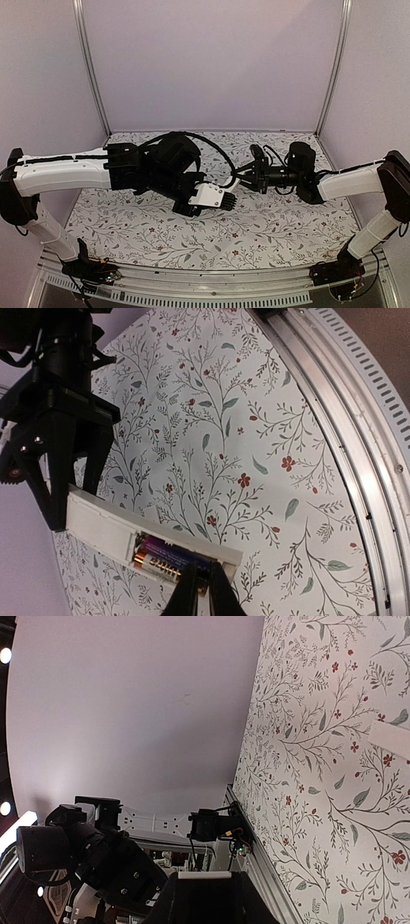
How far away does the slotted aluminium rail @ [347, 436] sit from the point where this was shot?
a: 111 mm b: 1050 mm c: 234 mm d: 496 mm
c: 234 mm
Range to the remote control @ [103, 526]?
a: 119 mm b: 294 mm c: 187 mm d: 76 mm
a: 119 mm
please estimate depth for the battery @ [163, 562]
a: 187 mm b: 108 mm
b: 108 mm
From where this photo was taken, how far away is point [302, 579]?
a: 231 mm b: 459 mm
a: 231 mm
Kindly provide the distance between the remote control @ [103, 526] and point [302, 579].
a: 246 mm b: 146 mm
a: 246 mm
Do you think point [299, 402] or point [75, 605] is closer to the camera?
a: point [299, 402] b: point [75, 605]
a: point [299, 402]
